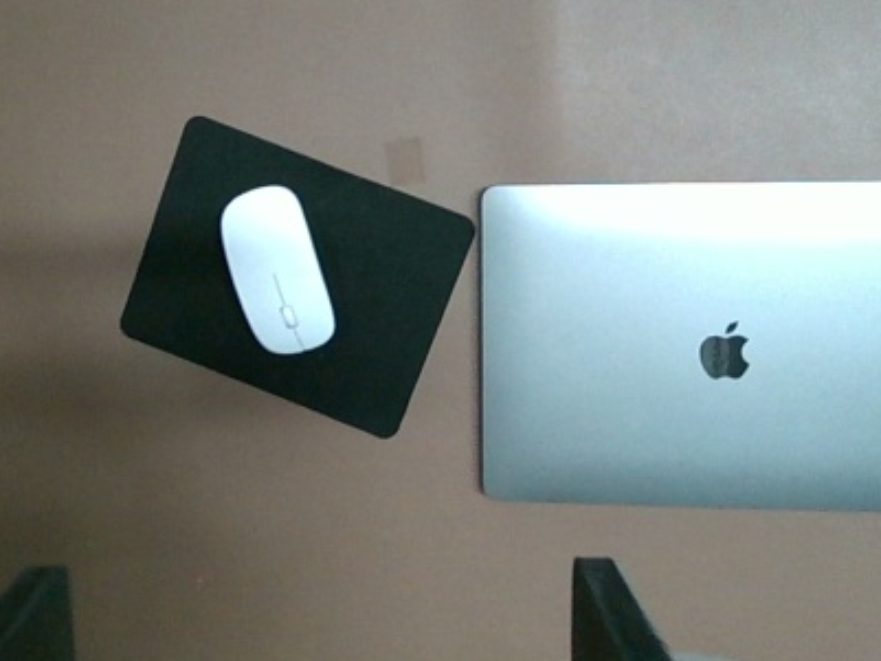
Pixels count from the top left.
How far left or right of the fingertips is the silver-grey laptop? (Unit: inches)
It's 8.8 in right.

How far is the silver-grey laptop beyond where the jaws currently end, along the gripper axis? (Unit: inches)
14.7 in in the pointing direction.

which direction should the robot hand go, and how much, to face the white mouse straight on
(Unit: inches)
I'd say 2.2 in left and 0.5 in up.

Quick check: fingertips to the white mouse, along the approach axis, how far? (Unit: inches)
Looks like 15.4 in.

